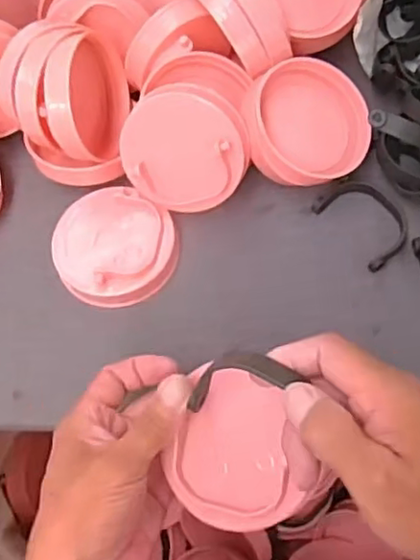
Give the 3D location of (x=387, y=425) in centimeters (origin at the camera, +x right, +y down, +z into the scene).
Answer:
(8.1, 6.6, 28.8)

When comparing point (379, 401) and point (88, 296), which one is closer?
point (379, 401)

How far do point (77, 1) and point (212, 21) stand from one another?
119 mm

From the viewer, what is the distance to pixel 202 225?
52.3 centimetres

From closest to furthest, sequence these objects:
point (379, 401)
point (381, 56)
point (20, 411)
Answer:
point (379, 401) → point (20, 411) → point (381, 56)

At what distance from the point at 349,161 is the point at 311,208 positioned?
49mm

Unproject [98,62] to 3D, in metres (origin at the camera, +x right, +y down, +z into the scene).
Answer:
(-0.090, -0.177, 0.516)

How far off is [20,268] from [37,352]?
0.072 metres

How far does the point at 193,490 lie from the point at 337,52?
38.9 centimetres

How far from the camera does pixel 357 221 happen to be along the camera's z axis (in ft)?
1.672

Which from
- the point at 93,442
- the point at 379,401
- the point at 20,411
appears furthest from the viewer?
the point at 20,411

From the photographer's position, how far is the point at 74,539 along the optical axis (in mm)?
323

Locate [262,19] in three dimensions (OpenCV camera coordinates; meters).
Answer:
(0.042, -0.208, 0.495)

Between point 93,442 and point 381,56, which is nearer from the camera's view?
point 93,442

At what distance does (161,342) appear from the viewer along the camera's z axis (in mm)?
508

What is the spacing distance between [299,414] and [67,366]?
0.782 feet

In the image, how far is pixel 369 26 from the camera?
0.517m

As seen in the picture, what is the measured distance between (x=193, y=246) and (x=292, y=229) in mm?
83

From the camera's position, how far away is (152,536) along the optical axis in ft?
1.196

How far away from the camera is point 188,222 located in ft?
1.712

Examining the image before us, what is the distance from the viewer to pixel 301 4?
526 millimetres

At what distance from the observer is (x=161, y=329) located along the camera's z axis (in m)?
0.510

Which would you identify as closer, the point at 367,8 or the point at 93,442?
the point at 93,442
